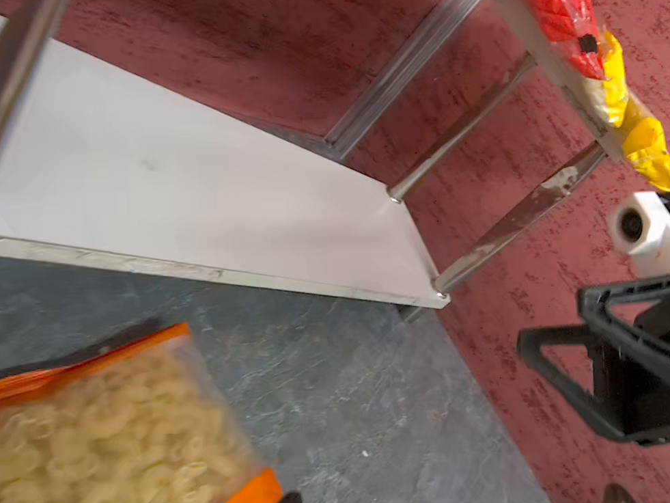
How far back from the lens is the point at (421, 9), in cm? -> Roughly 71 cm.
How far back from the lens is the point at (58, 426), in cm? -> Roughly 30 cm.
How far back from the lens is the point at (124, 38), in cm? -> Roughly 56 cm.
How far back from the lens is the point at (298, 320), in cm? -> Roughly 51 cm.
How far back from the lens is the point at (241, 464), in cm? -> Roughly 33 cm.
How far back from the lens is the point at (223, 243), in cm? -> Roughly 41 cm.
